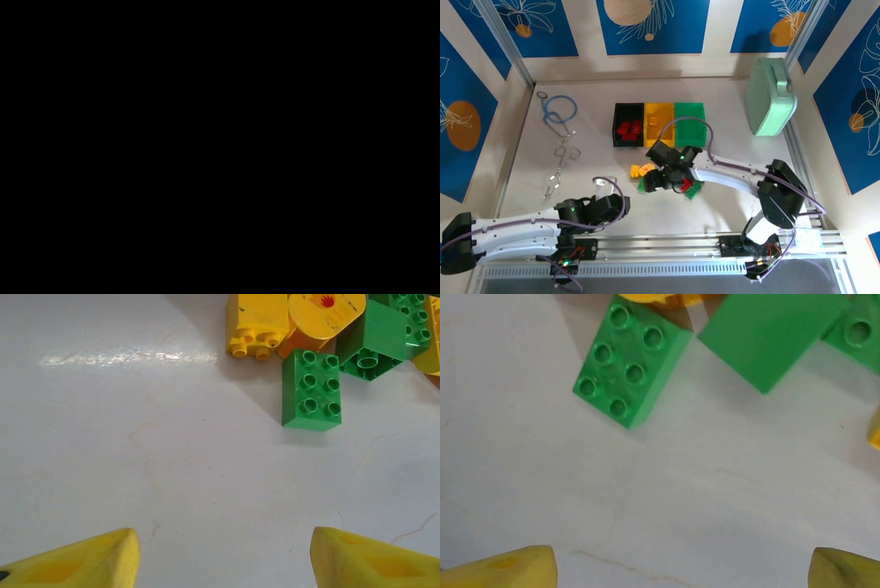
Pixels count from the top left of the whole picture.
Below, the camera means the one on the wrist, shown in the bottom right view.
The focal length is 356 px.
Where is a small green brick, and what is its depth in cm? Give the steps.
Position in the image: (631, 360)
Edges: (604, 412), (655, 311)
Apparent span = √((655 - 604)² + (412 - 311)²) = 113 px
True span ≈ 4.6 cm
Depth = focal length × true span / apparent span = 356 × 4.6 / 113 = 14.5 cm
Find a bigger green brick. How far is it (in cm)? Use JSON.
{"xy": [775, 315], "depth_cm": 11.3}
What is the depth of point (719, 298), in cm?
14.7
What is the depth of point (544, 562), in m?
0.087
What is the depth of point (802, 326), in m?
0.111
